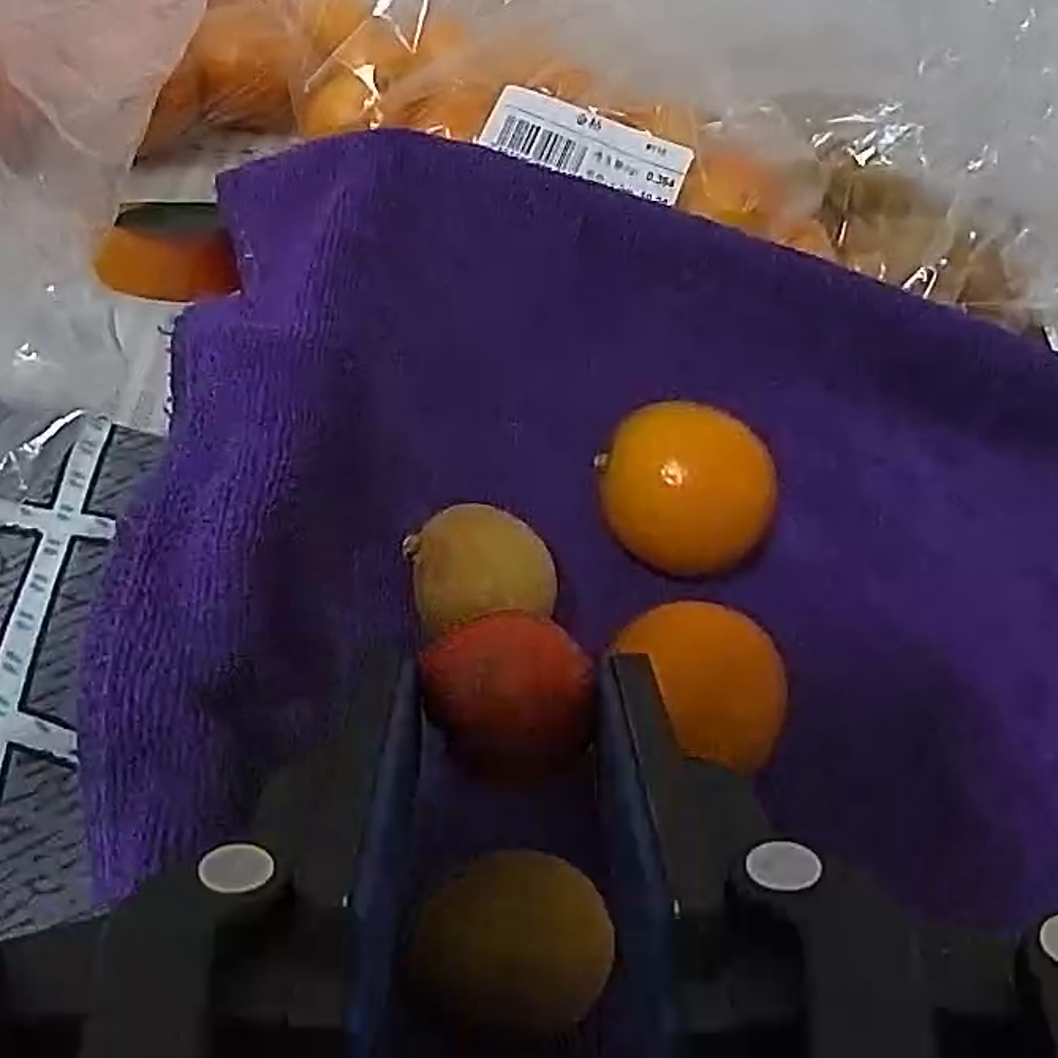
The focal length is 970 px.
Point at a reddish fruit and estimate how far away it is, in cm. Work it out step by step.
Location: (508, 683)
Endpoints: (500, 614), (517, 764)
Span in pixels = √((517 - 500)² + (764 - 614)²) = 151 px
True span ≈ 1.9 cm
Distance = focal length · true span / span in pixels = 970 · 1.9 / 151 = 12.2 cm
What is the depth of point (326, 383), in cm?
15.8
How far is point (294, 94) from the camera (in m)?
0.267
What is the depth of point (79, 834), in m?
0.119
